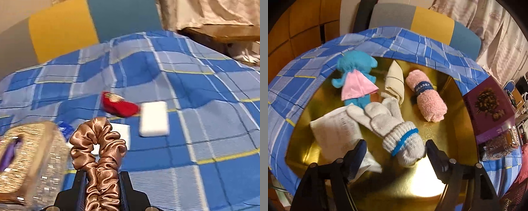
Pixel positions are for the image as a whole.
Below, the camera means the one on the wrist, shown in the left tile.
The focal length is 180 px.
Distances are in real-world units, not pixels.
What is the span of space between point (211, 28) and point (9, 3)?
1382 mm

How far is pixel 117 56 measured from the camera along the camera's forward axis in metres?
0.698

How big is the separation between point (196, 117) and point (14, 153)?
1.203ft

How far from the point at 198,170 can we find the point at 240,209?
0.102 meters

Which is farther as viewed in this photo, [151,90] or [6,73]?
[6,73]

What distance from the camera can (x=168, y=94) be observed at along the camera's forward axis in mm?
486

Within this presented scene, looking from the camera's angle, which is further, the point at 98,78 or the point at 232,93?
the point at 98,78

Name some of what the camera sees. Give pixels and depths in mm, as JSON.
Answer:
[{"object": "white sponge block", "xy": [154, 118], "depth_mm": 385}, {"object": "bronze satin scrunchie", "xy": [99, 172], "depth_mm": 109}, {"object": "glittery gold tissue box", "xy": [19, 163], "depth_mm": 214}, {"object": "blue checked tablecloth", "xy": [236, 143], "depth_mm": 308}, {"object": "small red pouch", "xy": [120, 105], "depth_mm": 436}]

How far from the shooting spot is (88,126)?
5.16 inches

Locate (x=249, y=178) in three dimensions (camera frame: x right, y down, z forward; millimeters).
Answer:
(205, 110, 238)

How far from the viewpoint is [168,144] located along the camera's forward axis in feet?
1.125

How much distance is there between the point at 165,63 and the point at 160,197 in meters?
0.417

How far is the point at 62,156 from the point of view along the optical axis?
0.299 m

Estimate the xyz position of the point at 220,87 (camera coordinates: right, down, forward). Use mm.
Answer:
(254, -56, 465)

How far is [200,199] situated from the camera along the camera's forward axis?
23.2 centimetres

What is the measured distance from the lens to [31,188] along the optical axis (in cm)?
19.3

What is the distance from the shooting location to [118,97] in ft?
1.471

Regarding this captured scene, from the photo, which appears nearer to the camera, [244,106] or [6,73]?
[244,106]
